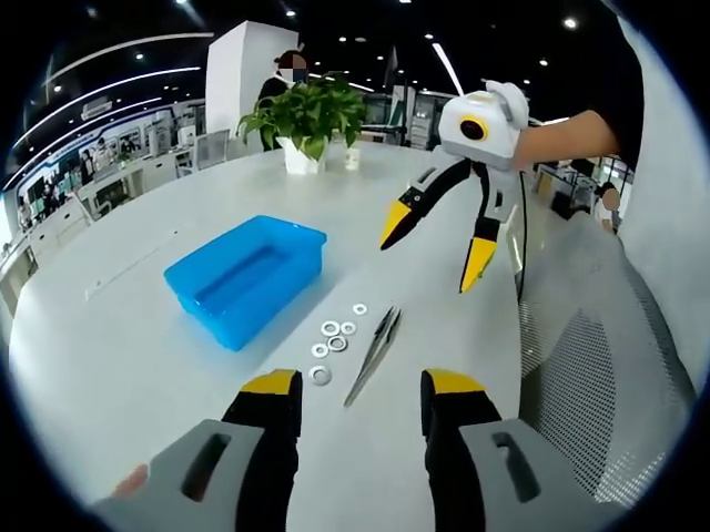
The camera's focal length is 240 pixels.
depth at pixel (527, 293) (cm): 28.8
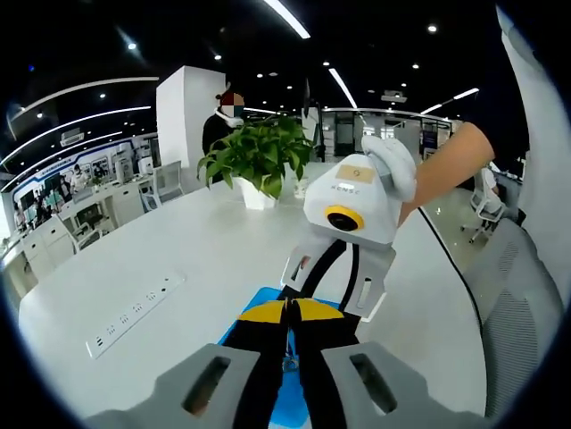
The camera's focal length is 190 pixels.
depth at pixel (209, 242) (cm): 47.7
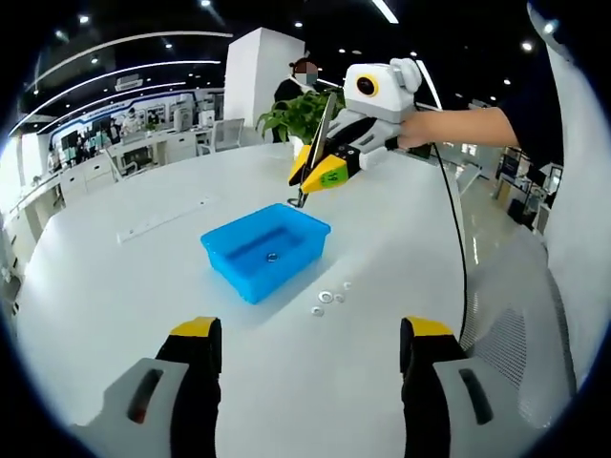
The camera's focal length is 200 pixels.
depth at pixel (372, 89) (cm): 16.6
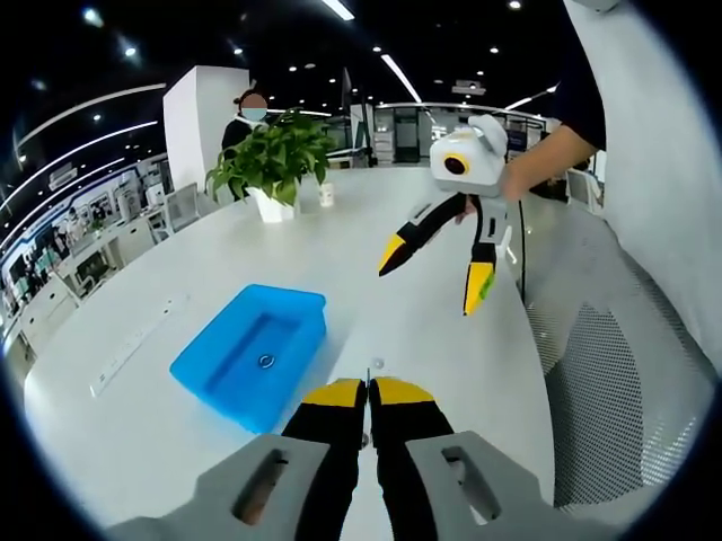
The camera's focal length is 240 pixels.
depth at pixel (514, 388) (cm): 18.7
